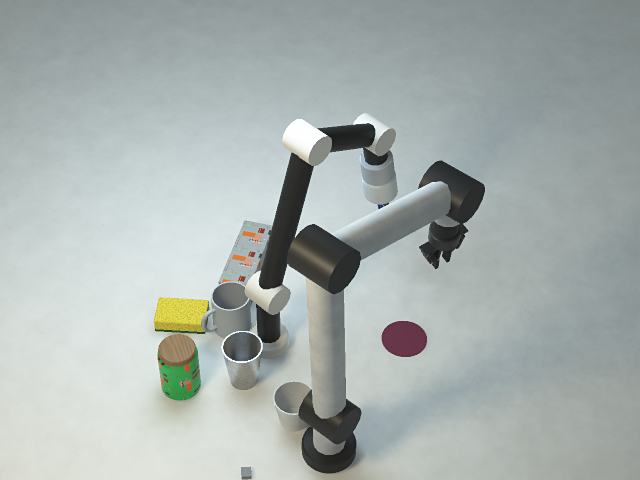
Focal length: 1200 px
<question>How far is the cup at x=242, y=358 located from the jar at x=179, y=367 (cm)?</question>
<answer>approximately 17 centimetres</answer>
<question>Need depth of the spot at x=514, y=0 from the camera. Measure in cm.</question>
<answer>approximately 358 centimetres</answer>
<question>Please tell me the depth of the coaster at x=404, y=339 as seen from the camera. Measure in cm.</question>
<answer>approximately 266 centimetres</answer>
